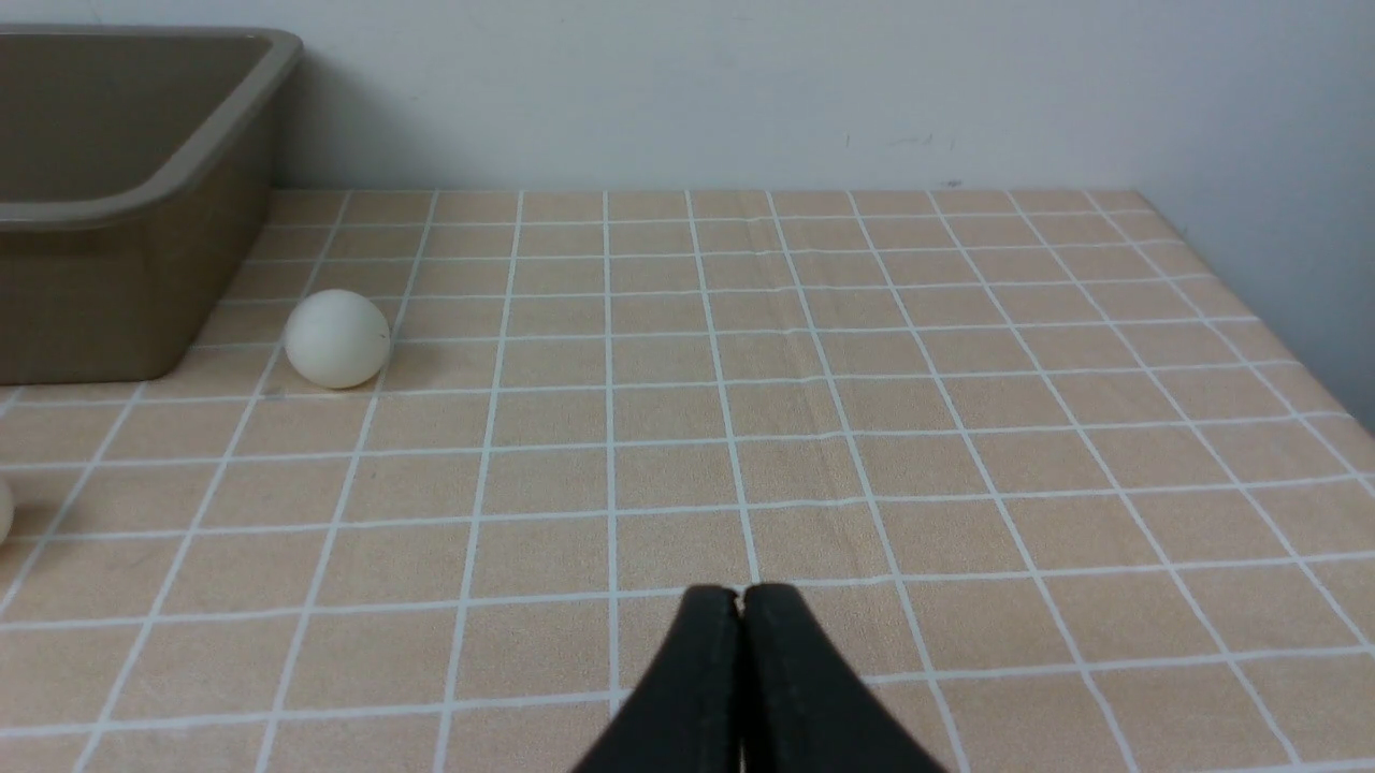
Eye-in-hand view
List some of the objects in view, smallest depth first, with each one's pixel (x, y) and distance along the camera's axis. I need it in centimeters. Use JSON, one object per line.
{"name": "white ball", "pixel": [334, 338], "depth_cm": 39.1}
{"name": "brown bin", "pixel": [135, 162], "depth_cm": 53.0}

